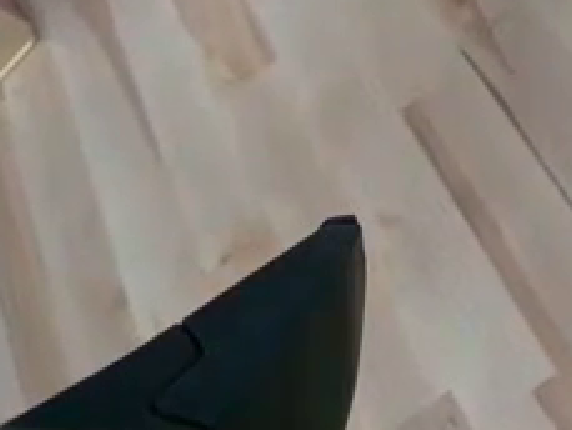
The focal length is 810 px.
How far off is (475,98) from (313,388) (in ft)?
1.085

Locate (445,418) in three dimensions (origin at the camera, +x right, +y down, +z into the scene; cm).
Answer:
(6.8, 8.7, 35.2)

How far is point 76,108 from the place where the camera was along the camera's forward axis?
0.546 metres

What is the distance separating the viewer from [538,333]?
0.340 metres

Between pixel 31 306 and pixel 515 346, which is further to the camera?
pixel 31 306

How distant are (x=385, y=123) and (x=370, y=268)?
0.250 feet

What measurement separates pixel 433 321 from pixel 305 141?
12.6cm

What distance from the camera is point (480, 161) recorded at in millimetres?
381

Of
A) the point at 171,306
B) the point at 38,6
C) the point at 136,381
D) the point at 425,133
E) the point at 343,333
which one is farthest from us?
the point at 38,6

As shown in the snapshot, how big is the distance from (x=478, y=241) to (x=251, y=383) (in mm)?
313

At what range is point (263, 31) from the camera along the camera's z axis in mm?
484

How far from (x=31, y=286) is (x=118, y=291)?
64 millimetres

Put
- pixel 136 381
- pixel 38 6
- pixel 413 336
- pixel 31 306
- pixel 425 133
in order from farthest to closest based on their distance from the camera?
pixel 38 6 → pixel 31 306 → pixel 425 133 → pixel 413 336 → pixel 136 381

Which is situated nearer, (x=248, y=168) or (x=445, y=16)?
(x=445, y=16)

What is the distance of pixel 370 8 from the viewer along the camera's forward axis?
1.466ft

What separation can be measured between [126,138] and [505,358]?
0.890 feet

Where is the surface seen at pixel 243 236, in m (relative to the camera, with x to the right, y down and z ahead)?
(-0.020, 0.010, 0.442)

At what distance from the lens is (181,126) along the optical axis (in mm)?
493

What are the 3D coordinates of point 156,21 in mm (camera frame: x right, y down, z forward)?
(-80, -123, 536)

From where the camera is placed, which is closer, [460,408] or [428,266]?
[460,408]

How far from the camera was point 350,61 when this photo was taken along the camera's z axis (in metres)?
0.442

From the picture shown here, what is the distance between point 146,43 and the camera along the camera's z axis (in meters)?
0.533

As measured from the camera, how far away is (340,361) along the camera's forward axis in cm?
9.1
